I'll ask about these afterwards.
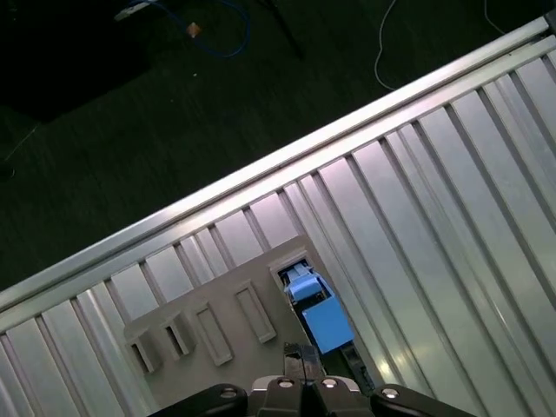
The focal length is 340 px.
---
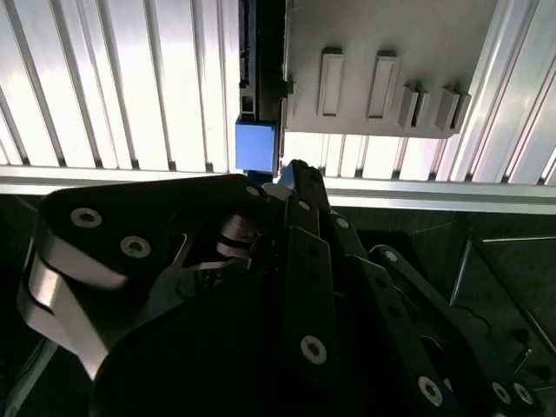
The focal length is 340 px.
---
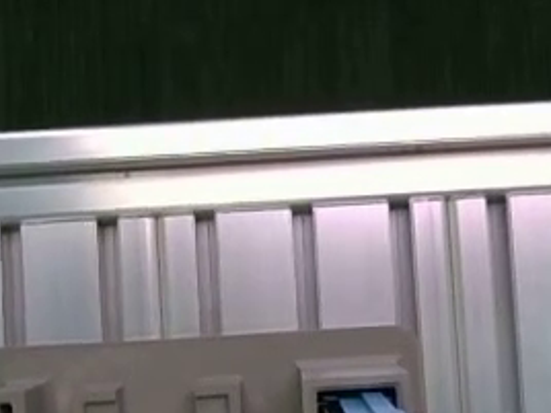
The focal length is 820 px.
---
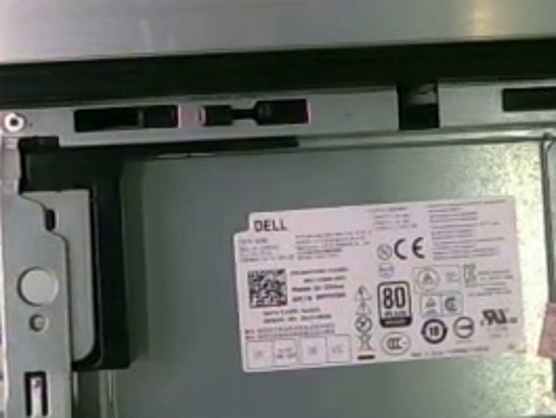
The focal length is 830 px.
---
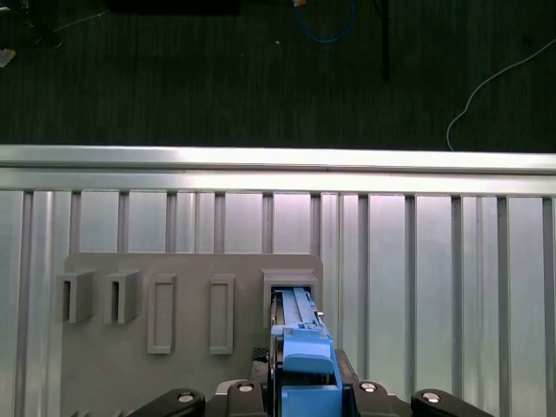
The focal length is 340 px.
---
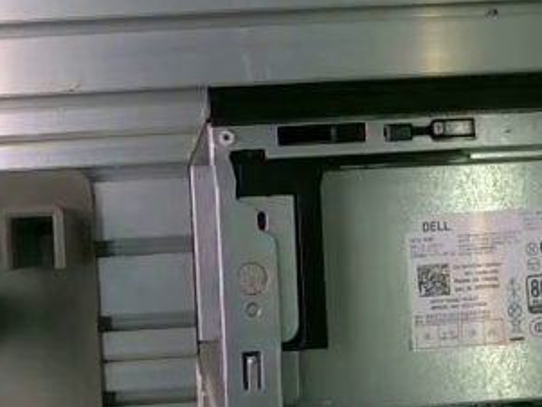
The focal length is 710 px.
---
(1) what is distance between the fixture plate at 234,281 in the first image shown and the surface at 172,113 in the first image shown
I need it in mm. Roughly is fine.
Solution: Best guess: 1002 millimeters.
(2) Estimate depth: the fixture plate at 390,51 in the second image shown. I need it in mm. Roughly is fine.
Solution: The fixture plate at 390,51 in the second image shown sits about 293 millimeters away.
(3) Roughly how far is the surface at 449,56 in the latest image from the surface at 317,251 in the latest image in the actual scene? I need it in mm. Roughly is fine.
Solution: I'd say 227 millimeters.
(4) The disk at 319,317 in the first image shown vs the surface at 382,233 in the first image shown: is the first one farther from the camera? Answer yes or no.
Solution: no
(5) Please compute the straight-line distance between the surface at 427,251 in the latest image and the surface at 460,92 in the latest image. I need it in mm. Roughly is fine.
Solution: Around 50 millimeters.
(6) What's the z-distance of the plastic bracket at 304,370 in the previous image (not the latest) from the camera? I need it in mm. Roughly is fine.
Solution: 117 millimeters from the camera.
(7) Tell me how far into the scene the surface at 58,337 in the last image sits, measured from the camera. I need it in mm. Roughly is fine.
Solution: About 361 millimeters.
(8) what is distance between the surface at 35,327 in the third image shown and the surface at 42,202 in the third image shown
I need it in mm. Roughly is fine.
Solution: roughly 51 millimeters
